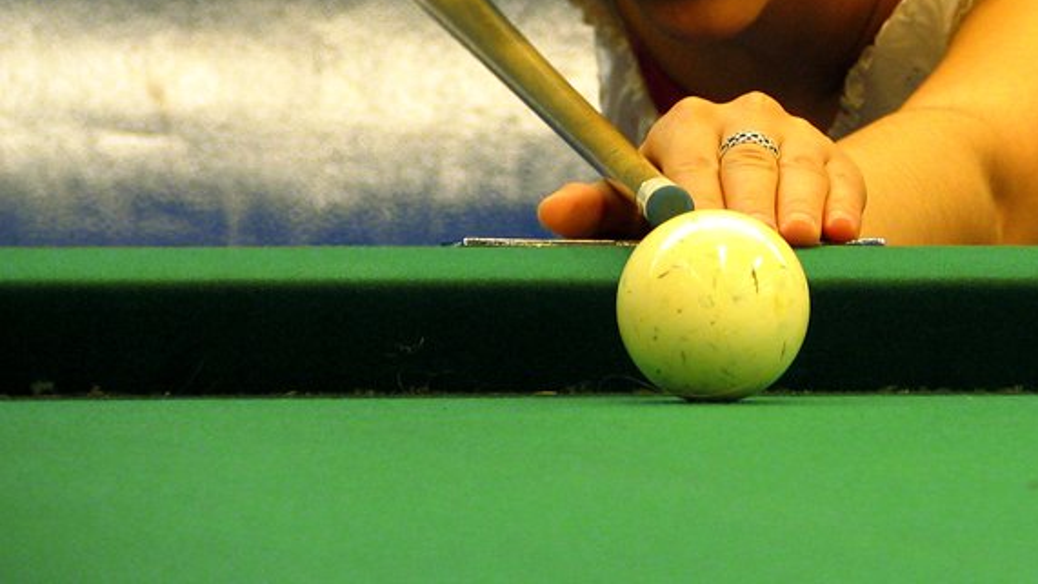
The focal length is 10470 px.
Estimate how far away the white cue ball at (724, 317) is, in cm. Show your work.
Edge pixels: (615, 305), (809, 305)
True size ≈ 6.4 cm
Size in the image = 809 − 615 = 194 px
Depth = focal length × true size ÷ size in the image = 10470 × 6.4 ÷ 194 = 345.4 cm
